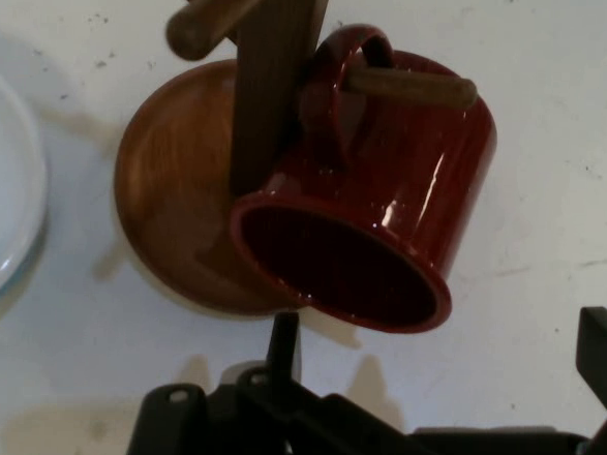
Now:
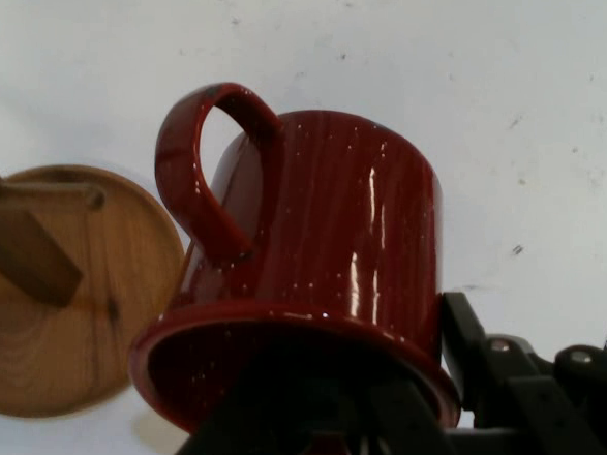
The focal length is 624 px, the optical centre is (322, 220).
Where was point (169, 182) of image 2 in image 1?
moved
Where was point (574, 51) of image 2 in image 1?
out of view
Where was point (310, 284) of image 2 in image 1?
moved
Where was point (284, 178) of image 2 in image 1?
moved
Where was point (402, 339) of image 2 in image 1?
moved
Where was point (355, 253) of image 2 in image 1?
moved
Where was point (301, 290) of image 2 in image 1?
moved
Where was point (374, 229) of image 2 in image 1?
moved
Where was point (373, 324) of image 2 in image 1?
moved
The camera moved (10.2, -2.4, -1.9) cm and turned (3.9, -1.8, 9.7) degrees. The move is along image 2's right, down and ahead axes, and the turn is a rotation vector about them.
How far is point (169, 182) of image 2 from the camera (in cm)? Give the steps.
Match in image 1: it moved, so can't triangulate
Depth by eye: about 13.2 cm
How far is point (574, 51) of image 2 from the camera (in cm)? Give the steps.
Match in image 1: out of view, so can't triangulate
Depth by eye: about 45.8 cm
